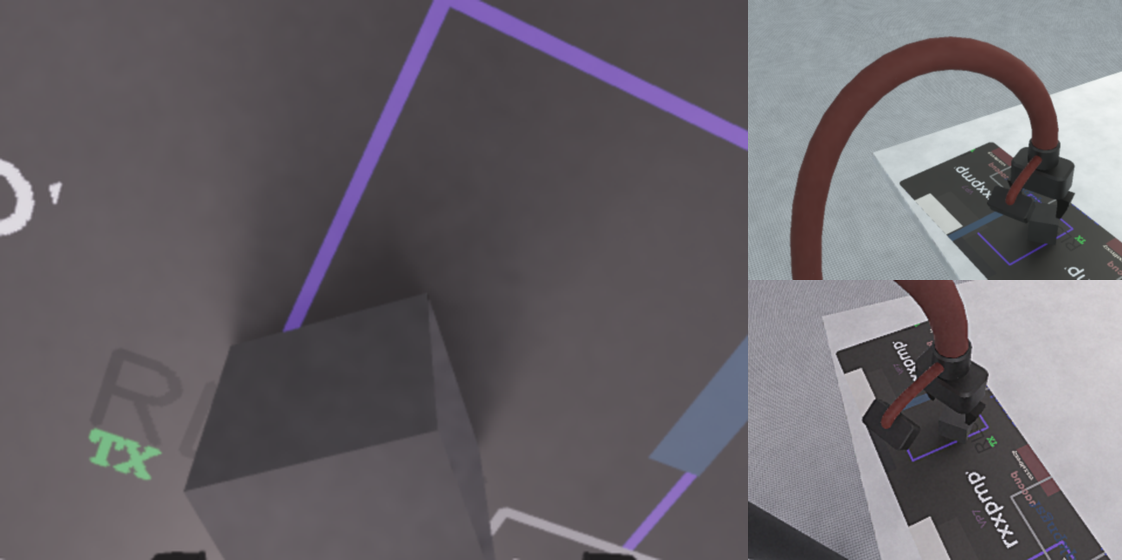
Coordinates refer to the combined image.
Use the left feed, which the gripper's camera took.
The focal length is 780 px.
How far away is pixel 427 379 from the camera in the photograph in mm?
155

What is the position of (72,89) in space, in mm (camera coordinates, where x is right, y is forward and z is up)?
(-62, 163, 39)

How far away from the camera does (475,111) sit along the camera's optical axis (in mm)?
164

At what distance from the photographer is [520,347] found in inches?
7.53

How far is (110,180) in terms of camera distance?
0.172 m

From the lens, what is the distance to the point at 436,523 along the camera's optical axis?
0.151m

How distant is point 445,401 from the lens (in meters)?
0.162

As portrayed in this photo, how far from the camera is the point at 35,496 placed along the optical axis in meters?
0.218

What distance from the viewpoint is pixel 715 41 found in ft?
0.511

